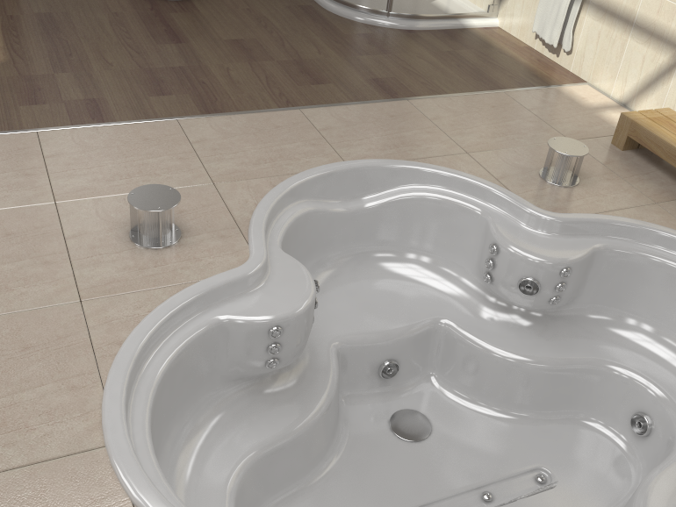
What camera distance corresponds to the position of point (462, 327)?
2734 mm

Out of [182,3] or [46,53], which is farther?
[182,3]

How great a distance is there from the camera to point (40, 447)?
5.39 ft

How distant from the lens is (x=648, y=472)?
2.55m

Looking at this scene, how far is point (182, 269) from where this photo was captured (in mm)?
2188

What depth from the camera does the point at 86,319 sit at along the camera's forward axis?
198cm

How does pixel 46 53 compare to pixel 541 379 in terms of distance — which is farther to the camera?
pixel 46 53

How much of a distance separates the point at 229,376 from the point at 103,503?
728mm

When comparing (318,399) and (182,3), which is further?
(182,3)

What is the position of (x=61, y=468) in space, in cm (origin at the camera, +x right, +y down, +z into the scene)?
(-56, 44, 160)

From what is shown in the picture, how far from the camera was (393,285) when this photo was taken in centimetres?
289

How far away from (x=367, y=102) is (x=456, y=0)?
1.24 meters

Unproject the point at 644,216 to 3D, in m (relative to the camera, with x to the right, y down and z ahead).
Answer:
(1.08, -0.13, 2.72)

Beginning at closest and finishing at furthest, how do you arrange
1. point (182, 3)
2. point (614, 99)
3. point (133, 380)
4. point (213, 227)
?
point (133, 380) → point (213, 227) → point (614, 99) → point (182, 3)

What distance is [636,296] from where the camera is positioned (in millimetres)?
2702

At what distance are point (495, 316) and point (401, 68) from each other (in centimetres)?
141

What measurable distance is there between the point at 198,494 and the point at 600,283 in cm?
152

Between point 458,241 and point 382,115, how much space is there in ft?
2.21

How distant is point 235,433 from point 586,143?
1.87 metres

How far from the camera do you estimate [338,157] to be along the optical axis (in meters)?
2.83

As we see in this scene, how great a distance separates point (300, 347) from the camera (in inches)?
89.9

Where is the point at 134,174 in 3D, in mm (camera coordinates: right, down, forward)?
(-675, -264, 2586)

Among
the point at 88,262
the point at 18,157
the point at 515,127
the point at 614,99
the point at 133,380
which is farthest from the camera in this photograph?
the point at 614,99
